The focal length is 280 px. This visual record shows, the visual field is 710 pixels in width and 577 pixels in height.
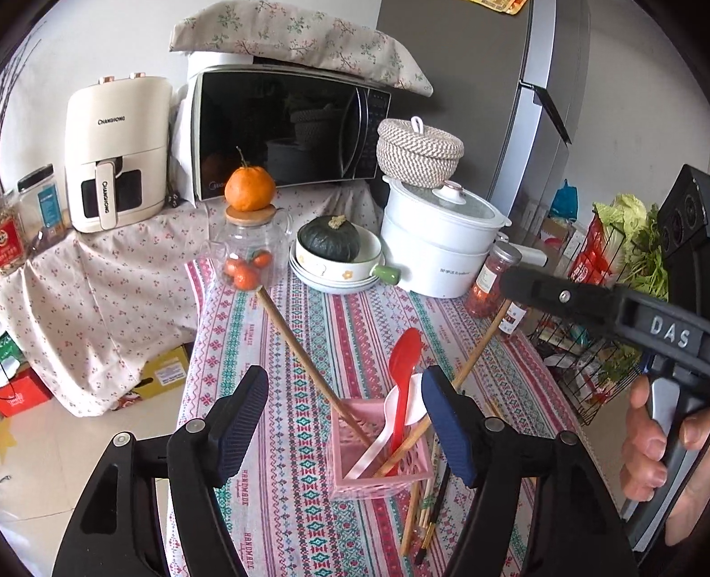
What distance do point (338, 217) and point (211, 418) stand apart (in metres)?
0.411

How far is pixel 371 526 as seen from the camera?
0.202 m

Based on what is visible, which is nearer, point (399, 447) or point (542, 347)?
point (399, 447)

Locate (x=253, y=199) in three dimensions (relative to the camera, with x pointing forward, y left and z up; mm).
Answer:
(390, 154, 138)

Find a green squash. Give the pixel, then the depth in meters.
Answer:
(330,241), 0.444 meters

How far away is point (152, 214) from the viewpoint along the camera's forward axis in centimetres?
43.3

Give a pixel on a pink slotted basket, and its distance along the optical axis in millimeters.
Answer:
(355, 450), 270 millimeters

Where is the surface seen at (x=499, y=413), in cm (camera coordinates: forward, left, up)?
(33.4, -21.4, -18.0)

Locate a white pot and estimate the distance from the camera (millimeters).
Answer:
(436, 247), 452 millimeters

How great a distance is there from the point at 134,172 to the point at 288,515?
0.578 m

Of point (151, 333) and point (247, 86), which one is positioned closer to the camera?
point (247, 86)

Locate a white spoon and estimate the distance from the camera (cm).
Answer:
(413,407), 21.0 cm

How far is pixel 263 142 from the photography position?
46.3 cm

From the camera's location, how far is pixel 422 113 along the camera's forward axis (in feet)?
2.361

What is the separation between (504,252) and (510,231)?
15.81 inches

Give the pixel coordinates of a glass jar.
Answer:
[247, 261]

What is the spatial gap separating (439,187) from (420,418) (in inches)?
17.60

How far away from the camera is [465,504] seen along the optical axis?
22.4cm

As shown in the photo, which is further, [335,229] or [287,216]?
[287,216]

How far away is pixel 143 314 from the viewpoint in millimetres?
489

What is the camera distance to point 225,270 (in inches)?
17.54

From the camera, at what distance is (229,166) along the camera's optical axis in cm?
44.3

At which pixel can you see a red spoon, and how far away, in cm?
[405, 355], 19.7 cm
